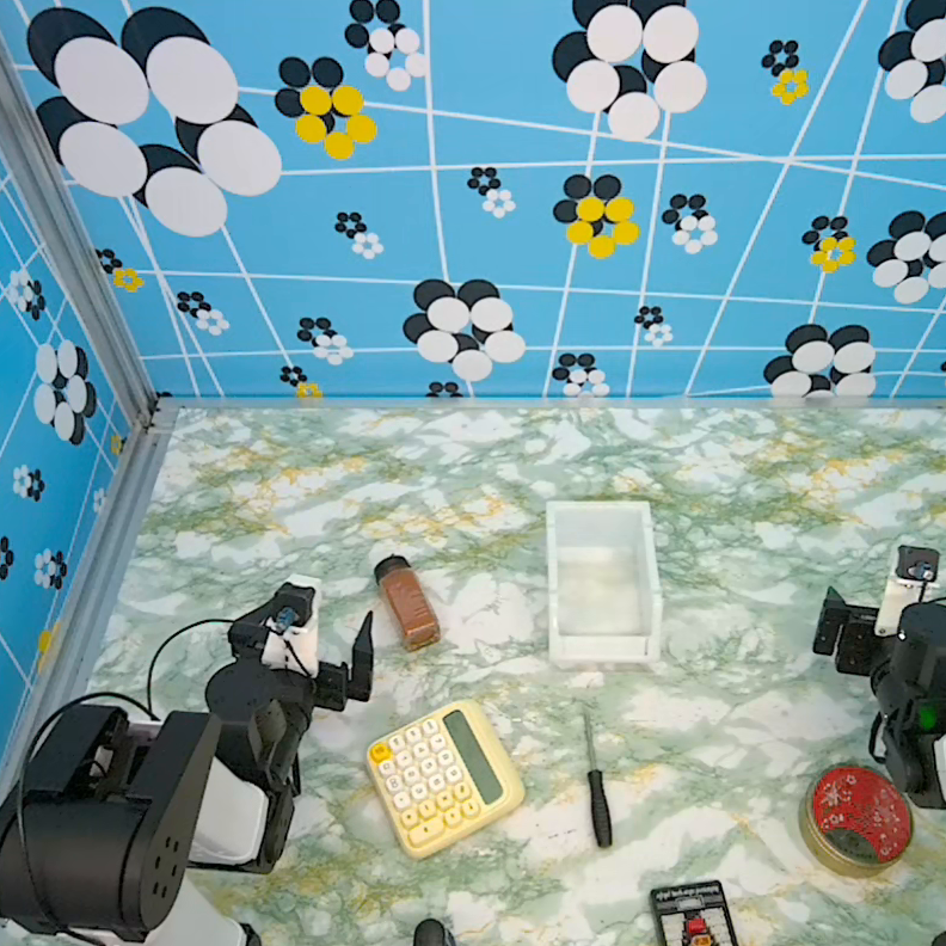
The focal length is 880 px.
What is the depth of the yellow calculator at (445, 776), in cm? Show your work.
Edge pixels: (415, 717), (475, 836)
Physical span ≈ 13.0 cm
Span in the image = √((475 − 415)² + (836 − 717)²) = 133 px
Depth = focal length × physical span ÷ span in the image = 880 × 13.0 ÷ 133 = 86.0 cm
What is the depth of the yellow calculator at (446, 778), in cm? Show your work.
Edge pixels: (383, 809), (509, 746)
Physical span ≈ 13.8 cm
Span in the image = √((509 − 383)² + (809 − 746)²) = 141 px
Depth = focal length × physical span ÷ span in the image = 880 × 13.8 ÷ 141 = 86.1 cm
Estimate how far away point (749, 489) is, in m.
1.134
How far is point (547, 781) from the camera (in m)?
0.890
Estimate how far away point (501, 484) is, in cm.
113.7
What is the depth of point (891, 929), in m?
0.803
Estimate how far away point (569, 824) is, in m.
0.861
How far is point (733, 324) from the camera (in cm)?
116.7
